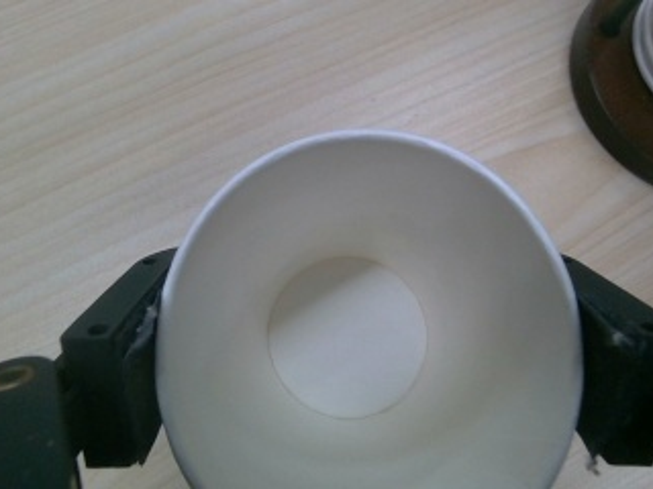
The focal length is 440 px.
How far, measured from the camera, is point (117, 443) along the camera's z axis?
66 mm

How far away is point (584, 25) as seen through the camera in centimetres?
17.3

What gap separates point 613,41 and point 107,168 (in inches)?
7.74

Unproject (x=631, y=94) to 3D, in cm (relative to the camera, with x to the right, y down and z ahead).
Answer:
(11.2, -5.5, 16.6)

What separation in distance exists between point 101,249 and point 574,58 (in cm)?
19.5

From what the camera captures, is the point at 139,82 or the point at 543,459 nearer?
the point at 543,459

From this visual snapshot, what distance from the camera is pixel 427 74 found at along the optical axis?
177mm

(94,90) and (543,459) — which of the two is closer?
(543,459)

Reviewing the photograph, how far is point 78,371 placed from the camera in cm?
6.3

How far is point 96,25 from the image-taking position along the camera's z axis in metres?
0.177

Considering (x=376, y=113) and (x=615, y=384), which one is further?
(x=376, y=113)

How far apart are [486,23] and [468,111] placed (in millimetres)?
41

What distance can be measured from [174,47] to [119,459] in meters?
0.160

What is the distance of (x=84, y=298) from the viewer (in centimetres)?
15.3

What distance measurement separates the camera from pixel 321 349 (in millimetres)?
141

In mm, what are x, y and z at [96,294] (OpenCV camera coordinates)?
(-82, 18, 153)

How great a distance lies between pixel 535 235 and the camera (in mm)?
79
